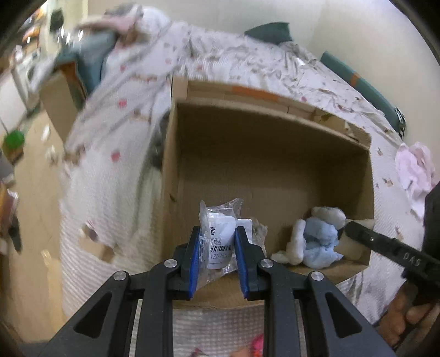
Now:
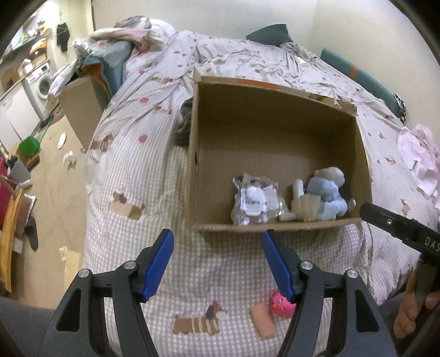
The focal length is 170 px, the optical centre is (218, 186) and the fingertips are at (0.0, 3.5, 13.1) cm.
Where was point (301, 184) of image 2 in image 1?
[302, 226]
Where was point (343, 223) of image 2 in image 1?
[339, 273]
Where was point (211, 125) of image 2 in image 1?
[193, 148]
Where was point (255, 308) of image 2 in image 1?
[237, 353]
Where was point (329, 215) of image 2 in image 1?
[323, 263]
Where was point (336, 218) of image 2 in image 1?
[330, 266]
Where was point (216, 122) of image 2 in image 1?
[200, 145]
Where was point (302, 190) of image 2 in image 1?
[302, 233]
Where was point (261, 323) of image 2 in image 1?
out of view
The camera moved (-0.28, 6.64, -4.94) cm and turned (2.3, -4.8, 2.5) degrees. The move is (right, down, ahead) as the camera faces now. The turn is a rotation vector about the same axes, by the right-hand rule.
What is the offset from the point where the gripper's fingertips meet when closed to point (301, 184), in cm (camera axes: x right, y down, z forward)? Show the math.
Same point in image 1: (302, 226)
Lens distortion: too large to triangulate
Estimated depth ≈ 26.3 cm
Right of the camera ≈ 14.1 cm
Down from the camera ≈ -0.4 cm
Offset = (right, down, depth) − fingertips = (14.1, -0.4, 26.3) − (0.0, 3.5, 13.1) = (14.1, -3.9, 13.2) cm
Between the fingers? no
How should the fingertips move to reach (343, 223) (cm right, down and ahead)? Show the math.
Same point in image 1: (339, 273)
Lens distortion: too large to triangulate
Estimated depth ≈ 17.8 cm
Right of the camera ≈ 16.8 cm
Down from the camera ≈ 4.9 cm
Offset = (right, down, depth) − fingertips = (16.8, 4.9, 17.8) − (0.0, 3.5, 13.1) = (16.8, 1.4, 4.7) cm
Between the fingers? no
